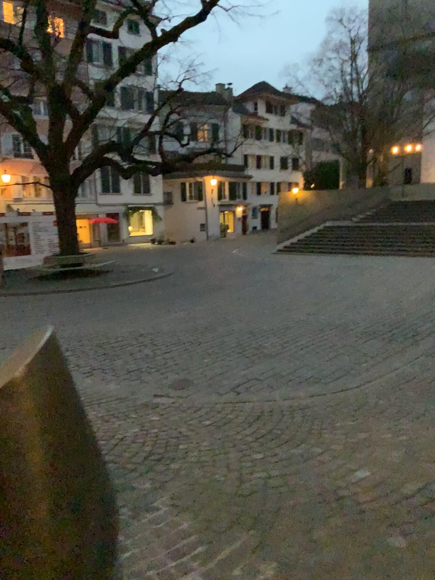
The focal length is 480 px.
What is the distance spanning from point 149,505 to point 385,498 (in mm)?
1354

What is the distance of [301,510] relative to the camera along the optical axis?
2.68 m

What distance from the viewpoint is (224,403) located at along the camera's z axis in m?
4.77

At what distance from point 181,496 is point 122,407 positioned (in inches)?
73.0

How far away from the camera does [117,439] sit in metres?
3.76

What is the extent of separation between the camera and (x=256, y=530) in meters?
2.49

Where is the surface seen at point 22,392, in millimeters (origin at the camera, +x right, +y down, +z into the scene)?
(-659, 368, 1625)

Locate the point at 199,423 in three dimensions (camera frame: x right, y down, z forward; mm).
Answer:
(-149, 1215, 4148)

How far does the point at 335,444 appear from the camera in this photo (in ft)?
11.8

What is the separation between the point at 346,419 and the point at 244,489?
154 centimetres

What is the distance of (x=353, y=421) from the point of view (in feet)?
13.4

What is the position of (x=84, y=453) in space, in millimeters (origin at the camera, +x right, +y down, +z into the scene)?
(-513, 656, 1849)

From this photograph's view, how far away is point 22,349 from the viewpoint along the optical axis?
1.73 m

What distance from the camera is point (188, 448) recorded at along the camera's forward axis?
3.58 m

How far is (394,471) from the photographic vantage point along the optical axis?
10.1 ft
